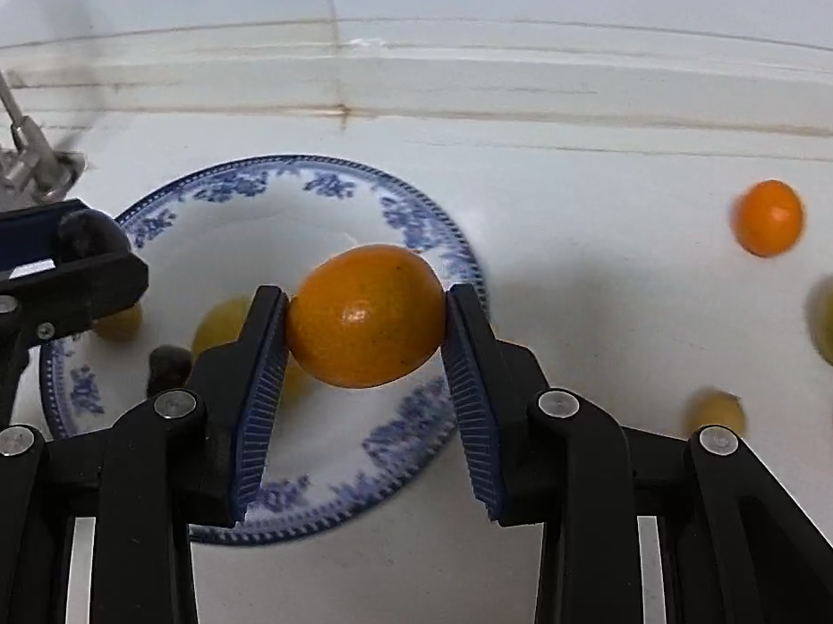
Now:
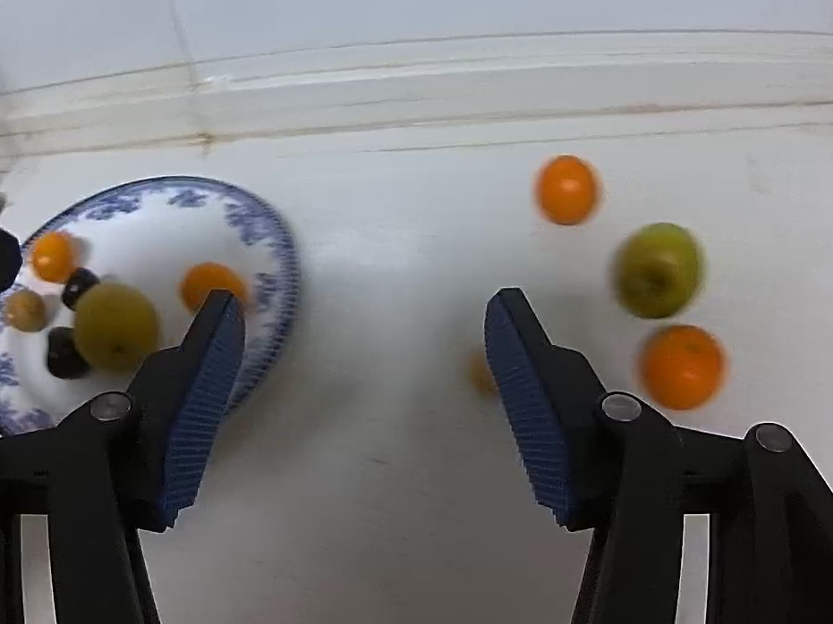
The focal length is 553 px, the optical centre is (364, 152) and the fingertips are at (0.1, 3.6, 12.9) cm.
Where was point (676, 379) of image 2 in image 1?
out of view
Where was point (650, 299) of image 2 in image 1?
out of view
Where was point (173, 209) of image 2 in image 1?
[310, 197]
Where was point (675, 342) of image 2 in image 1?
out of view
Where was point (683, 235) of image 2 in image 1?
out of view
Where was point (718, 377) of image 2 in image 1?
out of view
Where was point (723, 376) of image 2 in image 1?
out of view
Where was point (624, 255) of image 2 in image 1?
[832, 300]
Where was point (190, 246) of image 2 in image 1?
[335, 245]
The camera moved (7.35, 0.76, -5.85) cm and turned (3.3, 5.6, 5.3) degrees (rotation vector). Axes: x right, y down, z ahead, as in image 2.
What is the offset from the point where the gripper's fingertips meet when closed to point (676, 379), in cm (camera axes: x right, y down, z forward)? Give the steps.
Match in image 1: out of view, so can't triangulate
Depth by eye: about 20.0 cm
Right of the camera: about 13.7 cm
Down from the camera: about 10.0 cm
Offset = (right, down, depth) - fingertips = (13.7, 10.0, 20.0) - (0.1, 3.6, 12.9) = (13.6, 6.4, 7.1) cm
Between the fingers? no
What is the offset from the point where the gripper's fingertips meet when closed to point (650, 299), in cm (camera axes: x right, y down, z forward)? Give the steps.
Match in image 1: out of view, so can't triangulate
Depth by eye: about 23.8 cm
Right of the camera: about 14.0 cm
Down from the camera: about 7.2 cm
Offset = (right, down, depth) - fingertips = (14.0, 7.2, 23.8) - (0.1, 3.6, 12.9) = (13.9, 3.6, 10.9) cm
Between the fingers? no
